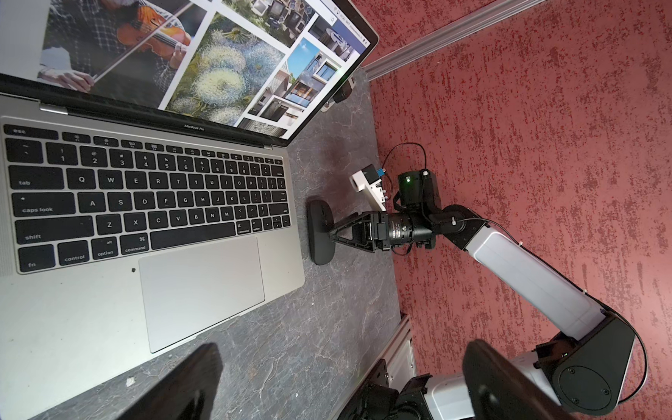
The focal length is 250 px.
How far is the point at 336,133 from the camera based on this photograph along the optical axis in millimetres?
583

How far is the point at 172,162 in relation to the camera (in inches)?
10.95

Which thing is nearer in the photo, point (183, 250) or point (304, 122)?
point (183, 250)

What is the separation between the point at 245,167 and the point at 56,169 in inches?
7.01

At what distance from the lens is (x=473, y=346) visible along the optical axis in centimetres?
8.9

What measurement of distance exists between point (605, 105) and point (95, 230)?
877 millimetres

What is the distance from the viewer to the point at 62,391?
19.6cm

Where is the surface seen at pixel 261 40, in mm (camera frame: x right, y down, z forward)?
(-72, -154, 248)

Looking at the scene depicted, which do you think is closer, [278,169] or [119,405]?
[119,405]

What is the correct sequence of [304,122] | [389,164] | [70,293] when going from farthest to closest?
[389,164], [304,122], [70,293]

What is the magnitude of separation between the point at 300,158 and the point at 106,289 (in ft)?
1.046

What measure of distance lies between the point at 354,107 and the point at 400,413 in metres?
0.633

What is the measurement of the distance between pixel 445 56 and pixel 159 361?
33.29 inches

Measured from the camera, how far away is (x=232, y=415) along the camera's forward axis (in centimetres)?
30.8

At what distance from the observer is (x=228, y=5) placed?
20.9cm

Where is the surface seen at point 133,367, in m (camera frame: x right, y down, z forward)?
(-0.179, 0.131, 0.231)

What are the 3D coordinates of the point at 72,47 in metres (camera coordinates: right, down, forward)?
(-0.186, -0.108, 0.186)

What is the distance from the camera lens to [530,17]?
0.593 m

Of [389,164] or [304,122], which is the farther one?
[389,164]

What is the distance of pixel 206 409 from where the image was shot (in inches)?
3.43

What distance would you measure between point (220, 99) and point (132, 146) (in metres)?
0.095

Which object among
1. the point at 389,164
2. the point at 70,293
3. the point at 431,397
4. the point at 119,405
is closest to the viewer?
the point at 70,293

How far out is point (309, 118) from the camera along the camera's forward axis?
1.291 feet
